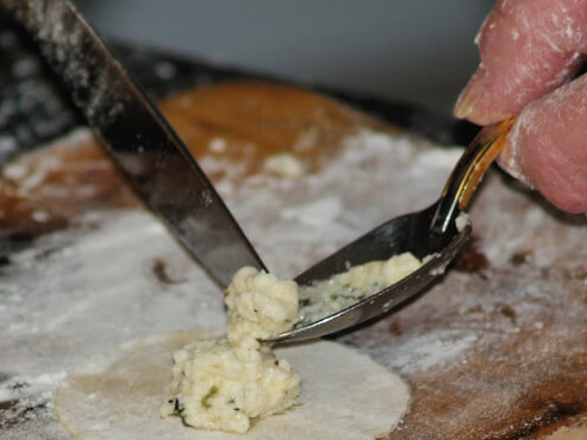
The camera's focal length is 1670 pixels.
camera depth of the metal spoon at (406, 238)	44.1 cm
